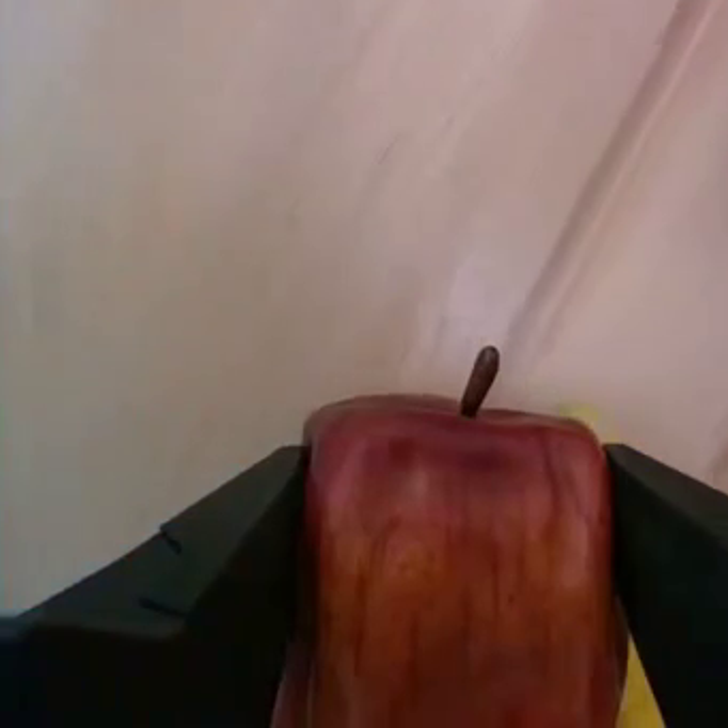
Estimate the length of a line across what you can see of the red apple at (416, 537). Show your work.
Physical size ≈ 4.0 cm
Edge pixels: (306, 537), (609, 537)
Apparent size = 609 - 306 = 303 px
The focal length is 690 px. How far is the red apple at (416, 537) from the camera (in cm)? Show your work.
Depth = focal length · physical size / apparent size = 690 · 4.0 / 303 = 9.1 cm
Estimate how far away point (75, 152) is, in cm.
13.9
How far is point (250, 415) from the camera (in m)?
0.14
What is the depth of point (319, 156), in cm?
14.5
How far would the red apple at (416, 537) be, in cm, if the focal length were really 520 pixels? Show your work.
Depth = focal length · physical size / apparent size = 520 · 4.0 / 303 = 6.9 cm
